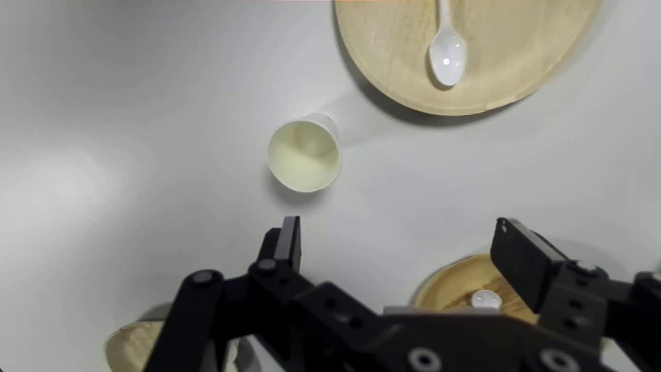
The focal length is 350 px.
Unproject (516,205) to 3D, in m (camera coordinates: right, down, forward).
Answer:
(0.240, 0.025, 0.443)

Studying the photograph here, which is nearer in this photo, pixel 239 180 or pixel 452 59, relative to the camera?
pixel 452 59

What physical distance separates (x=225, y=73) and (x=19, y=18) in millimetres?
262

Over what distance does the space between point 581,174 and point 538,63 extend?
0.15m

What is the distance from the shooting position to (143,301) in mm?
597

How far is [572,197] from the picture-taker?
428mm

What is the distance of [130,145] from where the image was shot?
1.581 ft

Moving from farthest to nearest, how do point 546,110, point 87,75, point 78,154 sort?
point 78,154, point 87,75, point 546,110

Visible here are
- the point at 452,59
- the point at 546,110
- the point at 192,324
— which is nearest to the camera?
the point at 192,324

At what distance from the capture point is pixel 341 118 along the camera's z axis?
43.0cm

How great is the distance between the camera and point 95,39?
0.43 metres

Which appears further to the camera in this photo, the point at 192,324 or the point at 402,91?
the point at 402,91

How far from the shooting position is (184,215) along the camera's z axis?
1.695 ft

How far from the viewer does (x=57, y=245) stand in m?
0.57

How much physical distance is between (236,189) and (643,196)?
1.644 feet

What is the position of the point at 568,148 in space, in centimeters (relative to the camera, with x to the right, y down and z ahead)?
(28.0, -4.3, 40.6)

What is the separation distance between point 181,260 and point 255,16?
1.221 ft

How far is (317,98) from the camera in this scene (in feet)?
1.39

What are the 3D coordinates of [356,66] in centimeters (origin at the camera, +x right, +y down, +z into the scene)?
(3.6, -13.5, 40.2)

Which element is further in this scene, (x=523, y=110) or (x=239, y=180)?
(x=239, y=180)

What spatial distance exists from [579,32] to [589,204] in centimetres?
20.5

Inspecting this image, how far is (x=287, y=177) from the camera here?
40.0 centimetres

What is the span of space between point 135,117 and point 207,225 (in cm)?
17.4
